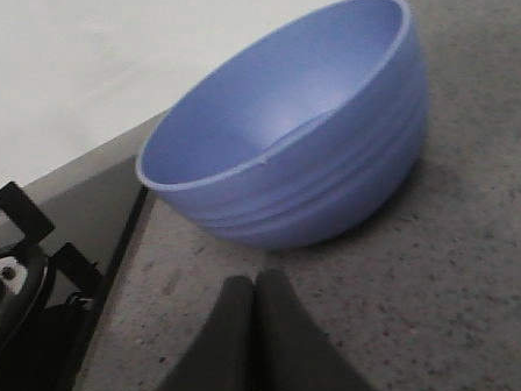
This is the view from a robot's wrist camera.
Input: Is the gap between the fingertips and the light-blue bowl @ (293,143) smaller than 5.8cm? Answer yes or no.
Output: no
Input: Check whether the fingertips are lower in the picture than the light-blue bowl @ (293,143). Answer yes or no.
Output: yes
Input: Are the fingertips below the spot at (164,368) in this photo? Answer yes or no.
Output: no
